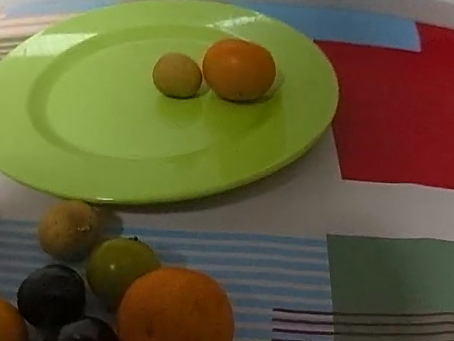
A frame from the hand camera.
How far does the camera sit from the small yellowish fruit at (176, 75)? Roughly 25.1 centimeters.
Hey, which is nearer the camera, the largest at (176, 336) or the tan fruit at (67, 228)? The largest.
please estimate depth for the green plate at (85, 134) Roughly 24.7 centimeters.
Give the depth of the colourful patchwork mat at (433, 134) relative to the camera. Roughly 24.5 centimeters.
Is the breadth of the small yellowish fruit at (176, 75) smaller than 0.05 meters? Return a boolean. True
